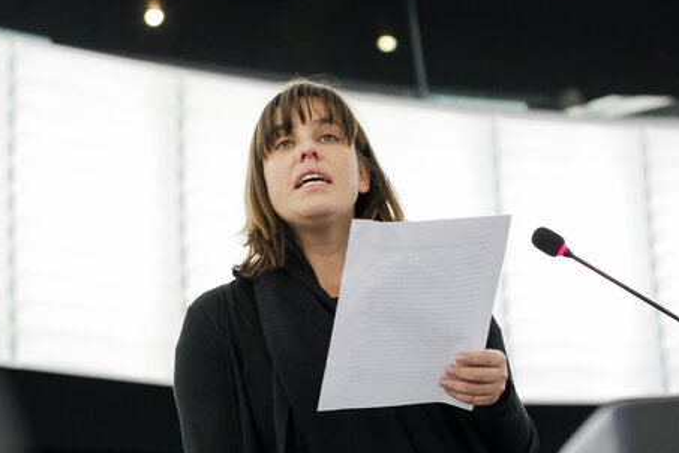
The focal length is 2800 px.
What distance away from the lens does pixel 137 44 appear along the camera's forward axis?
34.1ft

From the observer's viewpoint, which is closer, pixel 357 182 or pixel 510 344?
pixel 357 182

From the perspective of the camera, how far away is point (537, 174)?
39.2 feet

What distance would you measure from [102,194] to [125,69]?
1.91 feet

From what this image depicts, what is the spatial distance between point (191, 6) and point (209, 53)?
0.21 m

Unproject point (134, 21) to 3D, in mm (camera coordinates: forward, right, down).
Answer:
(10441, -765, -762)

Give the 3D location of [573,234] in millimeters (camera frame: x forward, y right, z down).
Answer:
(11903, 994, 35)

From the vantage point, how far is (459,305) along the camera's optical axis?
10.2ft

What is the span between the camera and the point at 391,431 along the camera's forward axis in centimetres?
326

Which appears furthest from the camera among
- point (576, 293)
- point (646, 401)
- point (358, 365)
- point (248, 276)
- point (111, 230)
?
point (576, 293)

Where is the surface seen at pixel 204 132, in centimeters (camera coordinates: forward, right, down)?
(1053, -51, -35)

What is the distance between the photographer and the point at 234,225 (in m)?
10.6

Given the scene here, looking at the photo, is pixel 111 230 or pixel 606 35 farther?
pixel 606 35

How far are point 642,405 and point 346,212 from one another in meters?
2.23

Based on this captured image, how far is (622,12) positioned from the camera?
41.1ft

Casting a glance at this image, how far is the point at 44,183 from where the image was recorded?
9543mm

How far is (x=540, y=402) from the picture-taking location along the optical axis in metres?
11.2

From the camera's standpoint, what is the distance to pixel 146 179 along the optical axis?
1016cm

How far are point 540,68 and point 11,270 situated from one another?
139 inches

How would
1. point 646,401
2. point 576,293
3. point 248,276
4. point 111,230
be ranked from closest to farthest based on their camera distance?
point 646,401
point 248,276
point 111,230
point 576,293

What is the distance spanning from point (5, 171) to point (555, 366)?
3071mm

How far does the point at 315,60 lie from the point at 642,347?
1.94 metres

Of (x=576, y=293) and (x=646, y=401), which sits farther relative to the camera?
(x=576, y=293)
